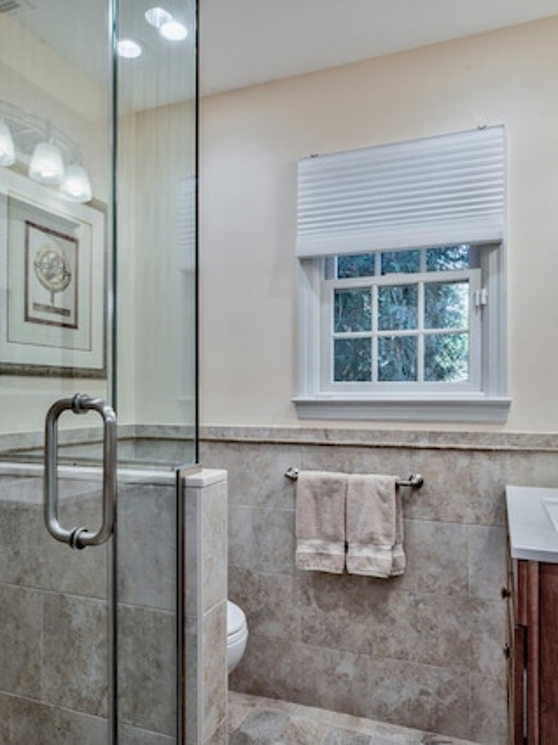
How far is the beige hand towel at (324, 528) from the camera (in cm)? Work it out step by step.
Edges: (321, 471), (319, 572)
True size ≈ 38.6 cm
Size in pixels = √((321 - 319)² + (572 - 471)²) = 101 px
Focal length ≈ 550 px
Depth = focal length · true size / size in pixels = 550 · 38.6 / 101 = 210.2 cm
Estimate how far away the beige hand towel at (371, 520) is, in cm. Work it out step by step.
Edges: (376, 475), (376, 578)
True size ≈ 38.2 cm
Size in pixels = 578 - 475 = 103 px
Depth = focal length · true size / size in pixels = 550 · 38.2 / 103 = 204.0 cm
